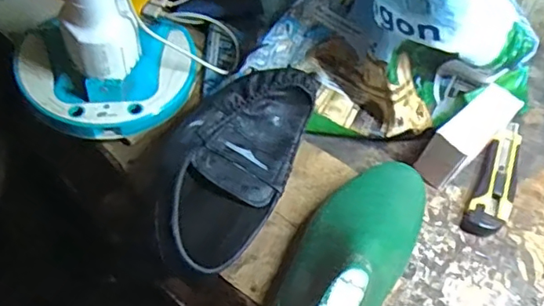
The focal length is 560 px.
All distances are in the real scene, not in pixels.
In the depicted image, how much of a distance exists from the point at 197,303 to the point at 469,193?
11.58 inches

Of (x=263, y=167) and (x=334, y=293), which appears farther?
(x=263, y=167)

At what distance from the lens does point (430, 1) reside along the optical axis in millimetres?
431

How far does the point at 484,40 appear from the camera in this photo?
0.484 meters

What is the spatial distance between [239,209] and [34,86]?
0.234 meters

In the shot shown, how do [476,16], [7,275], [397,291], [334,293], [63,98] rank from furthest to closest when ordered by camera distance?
[7,275] > [63,98] > [397,291] > [476,16] > [334,293]

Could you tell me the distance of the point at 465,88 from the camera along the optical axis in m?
0.599

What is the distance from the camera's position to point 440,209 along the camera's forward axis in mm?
560

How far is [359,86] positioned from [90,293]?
1.795 feet

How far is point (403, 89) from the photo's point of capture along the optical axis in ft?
1.820

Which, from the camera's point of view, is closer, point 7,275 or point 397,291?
point 397,291

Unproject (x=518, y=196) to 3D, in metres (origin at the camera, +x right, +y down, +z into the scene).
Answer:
(0.253, 0.045, 0.574)

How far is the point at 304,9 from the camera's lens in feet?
1.772

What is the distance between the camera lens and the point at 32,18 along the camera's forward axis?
666 millimetres

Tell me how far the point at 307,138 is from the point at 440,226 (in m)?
0.162

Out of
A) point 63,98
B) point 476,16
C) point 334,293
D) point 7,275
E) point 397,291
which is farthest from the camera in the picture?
point 7,275

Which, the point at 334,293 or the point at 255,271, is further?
the point at 255,271

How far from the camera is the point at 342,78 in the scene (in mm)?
602

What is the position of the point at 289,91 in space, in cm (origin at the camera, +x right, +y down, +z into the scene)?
(1.8, -6.1, 55.8)

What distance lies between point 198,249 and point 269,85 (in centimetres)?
17.9

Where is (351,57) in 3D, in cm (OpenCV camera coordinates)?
(8.6, -10.3, 60.1)

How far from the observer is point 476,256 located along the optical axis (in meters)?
0.532

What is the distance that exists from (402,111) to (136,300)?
0.594m
